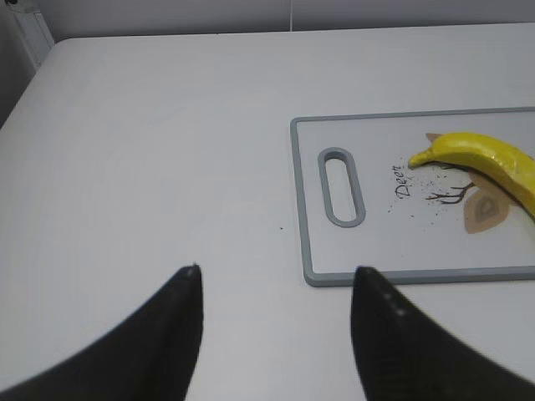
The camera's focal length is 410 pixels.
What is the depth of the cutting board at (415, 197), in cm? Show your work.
Real size: about 21.5 cm
Edge pixels: (296, 202), (506, 194)
Size in the image = sqrt((506 - 296)^2 + (202 - 194)^2) = 210 px
Distance from the camera = focal length * real size / size in the image = 410 * 21.5 / 210 = 42.0 cm
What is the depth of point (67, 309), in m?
0.369
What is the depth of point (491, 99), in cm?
53.0
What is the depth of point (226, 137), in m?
0.509
